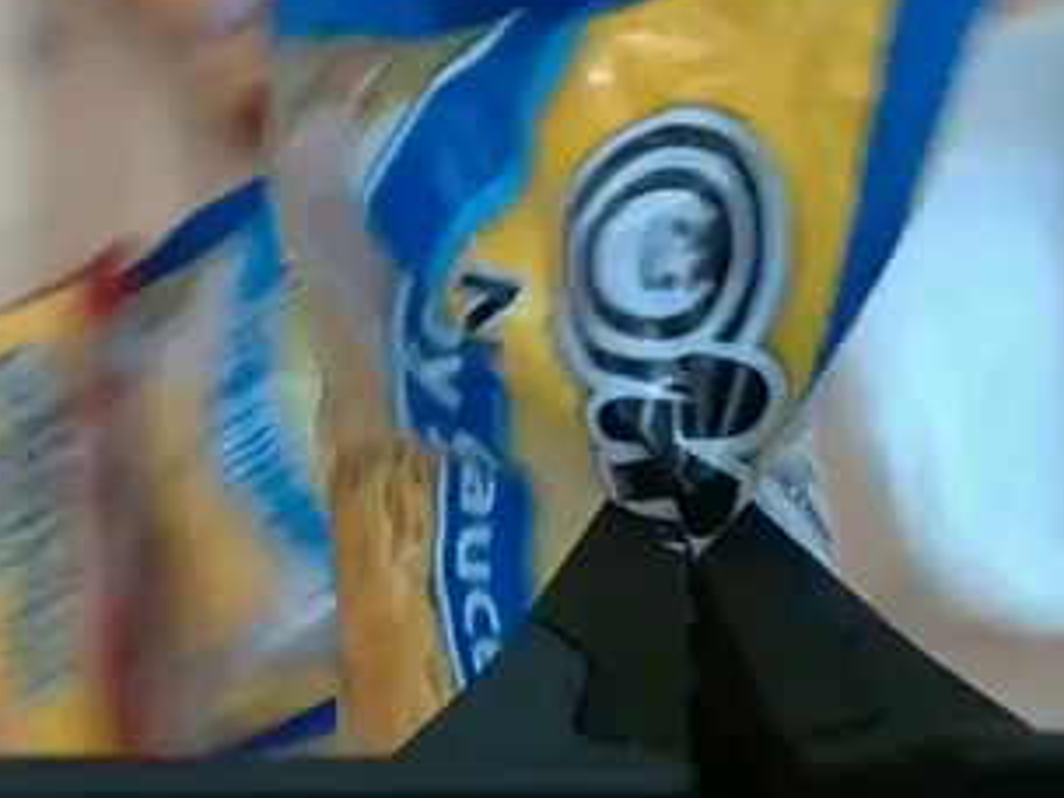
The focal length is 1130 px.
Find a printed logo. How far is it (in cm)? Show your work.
Position in the image: (677, 229)
Opposite edges: (565, 320), (771, 320)
Apparent size = 771 - 565 = 206 px
Actual size ≈ 1.8 cm
Depth = focal length * actual size / apparent size = 1130 * 1.8 / 206 = 9.9 cm
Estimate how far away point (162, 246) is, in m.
0.310
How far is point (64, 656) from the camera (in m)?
0.270
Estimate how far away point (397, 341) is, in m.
0.116
